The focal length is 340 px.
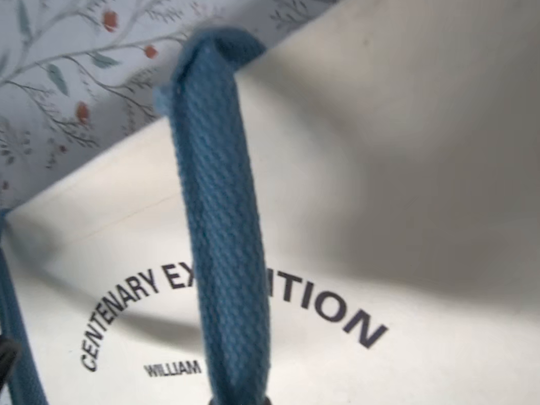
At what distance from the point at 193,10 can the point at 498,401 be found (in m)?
0.203

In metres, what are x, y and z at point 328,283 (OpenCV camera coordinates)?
(0.022, 0.030, 0.135)

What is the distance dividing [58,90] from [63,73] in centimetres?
1.1

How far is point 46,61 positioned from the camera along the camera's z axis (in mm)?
207

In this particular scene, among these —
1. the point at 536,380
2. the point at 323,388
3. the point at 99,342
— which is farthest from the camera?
the point at 99,342

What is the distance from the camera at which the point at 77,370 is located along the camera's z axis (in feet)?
0.715

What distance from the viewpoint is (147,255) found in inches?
6.75

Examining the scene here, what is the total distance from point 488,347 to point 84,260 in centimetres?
19.9

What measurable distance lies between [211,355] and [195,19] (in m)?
0.145

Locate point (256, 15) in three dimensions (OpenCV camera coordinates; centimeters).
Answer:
(-0.7, -7.6, 15.4)

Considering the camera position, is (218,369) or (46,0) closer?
(218,369)

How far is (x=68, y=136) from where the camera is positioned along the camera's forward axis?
21.1 centimetres

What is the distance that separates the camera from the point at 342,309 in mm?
139

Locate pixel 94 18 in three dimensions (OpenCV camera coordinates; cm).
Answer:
(-9.8, -9.5, 18.8)

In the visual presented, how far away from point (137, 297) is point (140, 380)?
5.6 centimetres

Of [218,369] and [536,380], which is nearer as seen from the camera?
[218,369]

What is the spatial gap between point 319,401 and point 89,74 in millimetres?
208

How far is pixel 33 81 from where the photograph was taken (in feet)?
0.706

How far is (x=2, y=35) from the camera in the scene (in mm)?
218

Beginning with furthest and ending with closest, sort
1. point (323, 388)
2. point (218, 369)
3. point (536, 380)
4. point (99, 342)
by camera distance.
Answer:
point (99, 342)
point (323, 388)
point (536, 380)
point (218, 369)

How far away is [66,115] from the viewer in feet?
0.687

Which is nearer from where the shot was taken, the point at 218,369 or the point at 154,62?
the point at 218,369

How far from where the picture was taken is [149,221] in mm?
171
